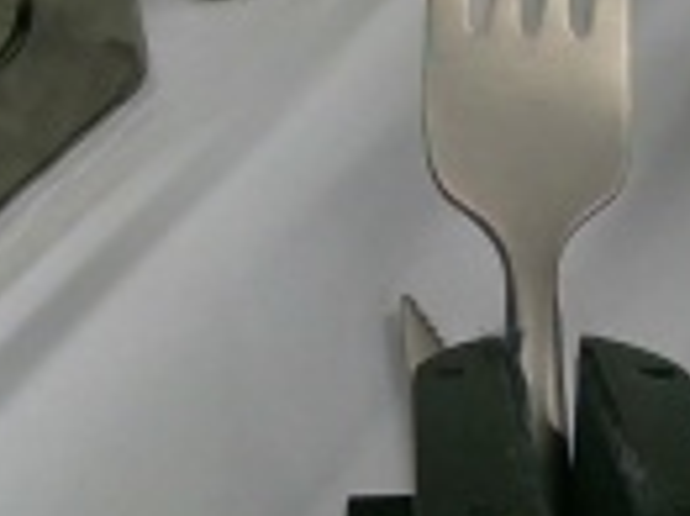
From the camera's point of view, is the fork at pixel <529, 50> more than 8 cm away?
Yes

